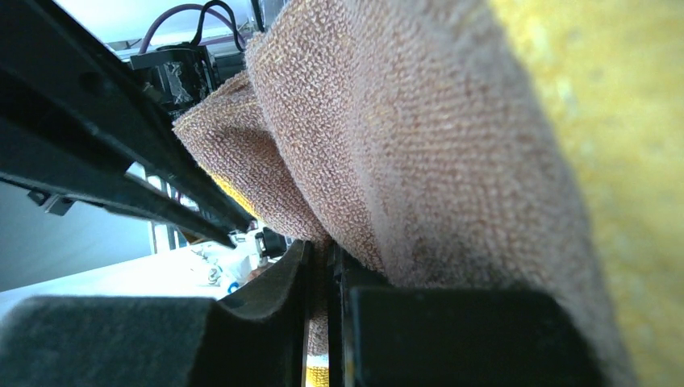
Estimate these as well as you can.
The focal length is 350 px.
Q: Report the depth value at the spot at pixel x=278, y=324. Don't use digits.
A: Six centimetres
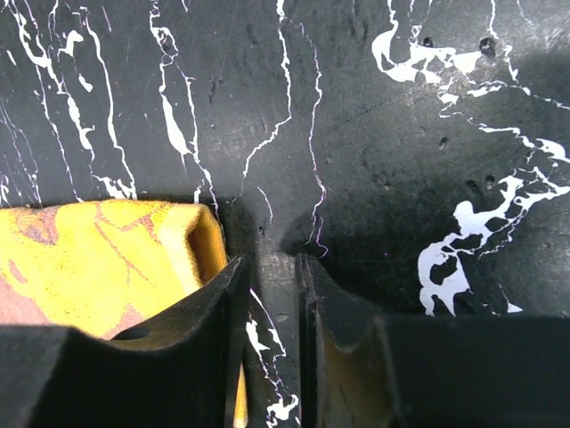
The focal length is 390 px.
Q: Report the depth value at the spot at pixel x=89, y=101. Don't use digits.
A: Twenty centimetres
